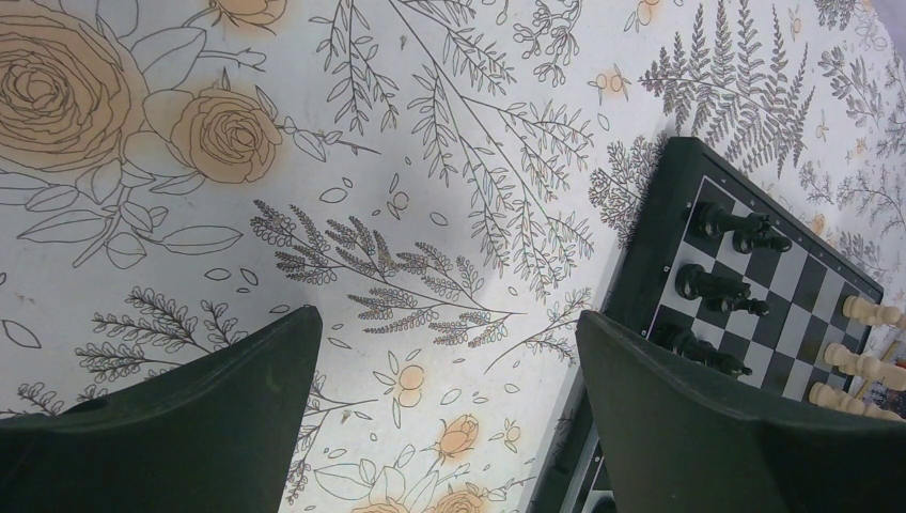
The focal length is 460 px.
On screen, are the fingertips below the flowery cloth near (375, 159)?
Yes.

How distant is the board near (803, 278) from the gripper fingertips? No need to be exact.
Approximately 26 cm.

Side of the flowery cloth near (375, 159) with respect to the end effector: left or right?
I'd say left.

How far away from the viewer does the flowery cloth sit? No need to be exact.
Approximately 15 cm.

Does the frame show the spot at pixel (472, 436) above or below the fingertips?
The spot at pixel (472, 436) appears below the fingertips in the frame.

